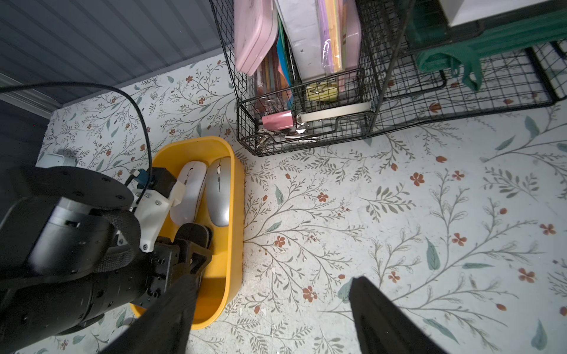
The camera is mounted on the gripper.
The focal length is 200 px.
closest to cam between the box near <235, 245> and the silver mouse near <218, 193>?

the box

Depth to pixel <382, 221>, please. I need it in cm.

around 27.3 cm

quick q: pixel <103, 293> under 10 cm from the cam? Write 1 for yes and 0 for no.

0

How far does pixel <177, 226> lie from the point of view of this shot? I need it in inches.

around 14.0 in

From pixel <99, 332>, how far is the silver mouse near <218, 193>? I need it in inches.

around 12.9 in

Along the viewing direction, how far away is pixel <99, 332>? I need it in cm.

around 35.9 cm

